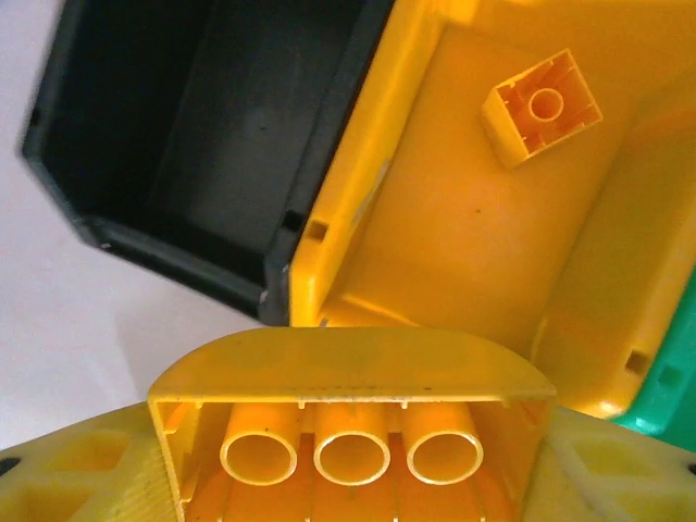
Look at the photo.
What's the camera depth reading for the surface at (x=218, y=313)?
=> 0.243 m
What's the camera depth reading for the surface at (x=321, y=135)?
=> 0.147 m
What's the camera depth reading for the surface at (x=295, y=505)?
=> 0.083 m
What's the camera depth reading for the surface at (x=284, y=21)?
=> 0.221 m
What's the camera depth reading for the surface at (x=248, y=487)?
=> 0.084 m
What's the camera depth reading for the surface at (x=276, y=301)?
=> 0.178 m
